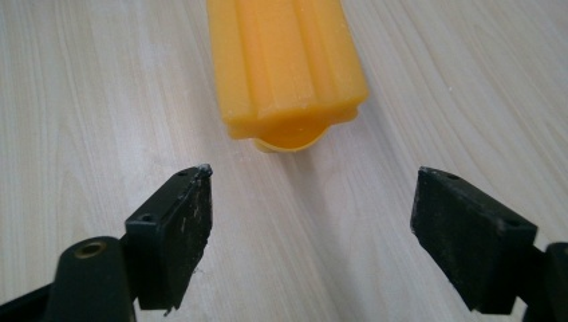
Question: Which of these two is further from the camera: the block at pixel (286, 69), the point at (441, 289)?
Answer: the point at (441, 289)

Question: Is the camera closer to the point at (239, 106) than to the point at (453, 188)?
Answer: no

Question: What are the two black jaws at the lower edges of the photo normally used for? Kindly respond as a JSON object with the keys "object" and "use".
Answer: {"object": "gripper jaws", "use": "grasping and holding objects"}

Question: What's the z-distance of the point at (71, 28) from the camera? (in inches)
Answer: around 9.8 inches

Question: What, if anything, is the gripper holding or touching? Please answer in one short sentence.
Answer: The gripper is not holding or touching anything.

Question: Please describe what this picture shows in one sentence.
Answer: An orange-yellow object with a ridged body and a rounded part protruding beneath its near end is on a light wood-grain surface, with two black gripper fingers visible at the lower left and lower right.

